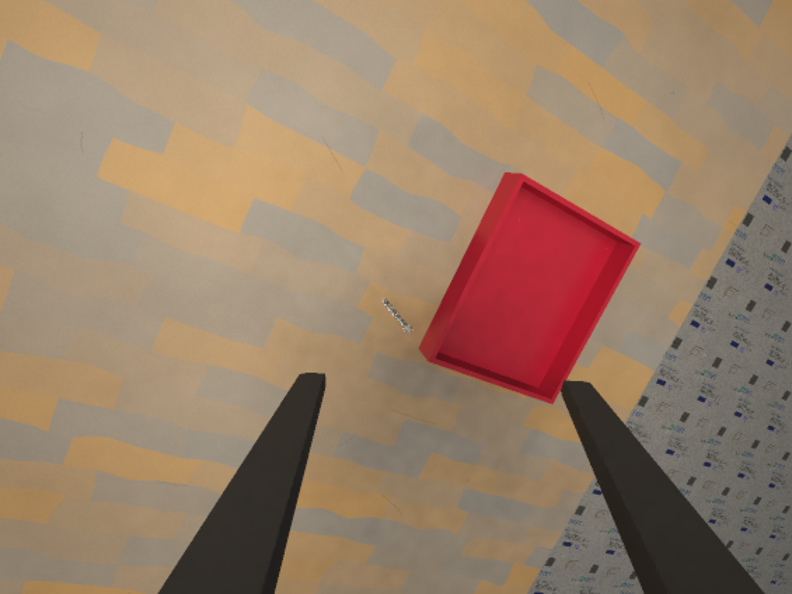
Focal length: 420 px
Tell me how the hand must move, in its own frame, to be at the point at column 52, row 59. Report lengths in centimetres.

left by 13.6 centimetres, up by 7.0 centimetres, forward by 8.6 centimetres

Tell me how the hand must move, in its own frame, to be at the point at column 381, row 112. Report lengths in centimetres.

left by 2.2 centimetres, up by 4.9 centimetres, forward by 11.7 centimetres

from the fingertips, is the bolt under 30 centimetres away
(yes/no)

yes

